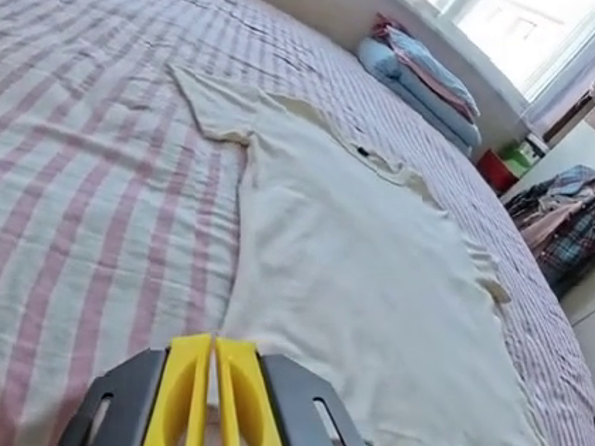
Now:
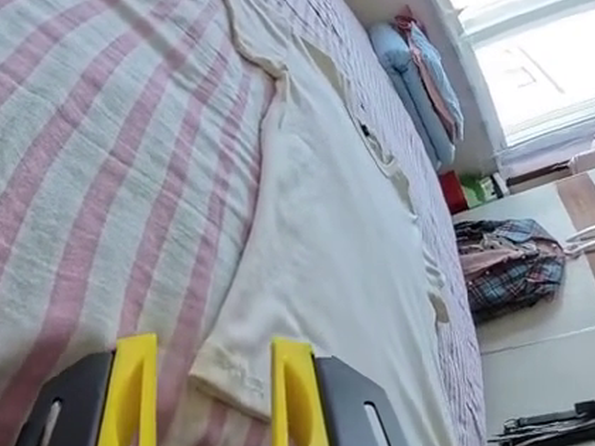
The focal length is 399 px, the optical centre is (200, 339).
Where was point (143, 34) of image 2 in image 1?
[112, 160]
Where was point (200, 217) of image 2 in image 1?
[184, 288]
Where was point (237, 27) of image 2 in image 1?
[199, 115]
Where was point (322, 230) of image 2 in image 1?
[318, 261]
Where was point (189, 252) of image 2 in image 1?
[178, 317]
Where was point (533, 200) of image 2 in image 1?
[573, 145]
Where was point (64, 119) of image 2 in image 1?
[57, 252]
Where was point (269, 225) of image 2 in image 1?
[251, 275]
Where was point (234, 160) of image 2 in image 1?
[211, 232]
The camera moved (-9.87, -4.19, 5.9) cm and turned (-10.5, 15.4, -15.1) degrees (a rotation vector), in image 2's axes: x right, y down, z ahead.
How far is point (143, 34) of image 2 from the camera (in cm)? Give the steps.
Match in image 1: (112, 160)
Lens distortion: too large to triangulate
Depth by eye ≈ 33.4 cm
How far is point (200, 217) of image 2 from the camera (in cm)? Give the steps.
Match in image 1: (184, 288)
Lens distortion: small
Corrected for the turn = (184, 288) rotated by (10.5, -15.4, 15.1) degrees = (96, 190)
Shift in x = 96 − 200 = -104 px
Pixels from centre = 96 − 200 = -104 px
Depth = (focal length × move right − pixels from centre × move ahead) ÷ shift = (399 × (-9.87) − (-104) × 5.9) ÷ (-104) = (-3938.13 − (-613.6)) ÷ (-104) = -3324.53 ÷ (-104) = 32.0 cm
